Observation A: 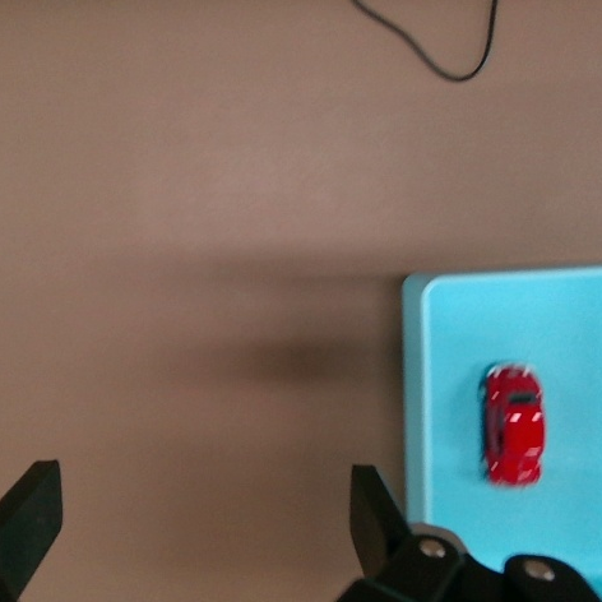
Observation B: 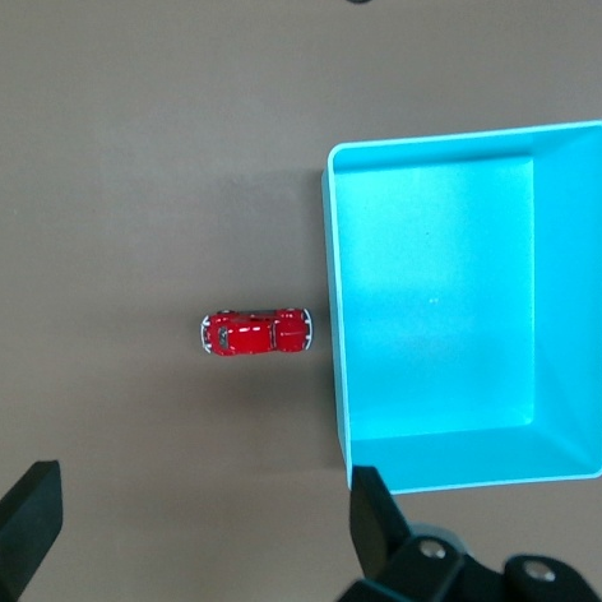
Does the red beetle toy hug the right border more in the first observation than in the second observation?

yes

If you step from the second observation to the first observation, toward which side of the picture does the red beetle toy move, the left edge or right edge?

right edge

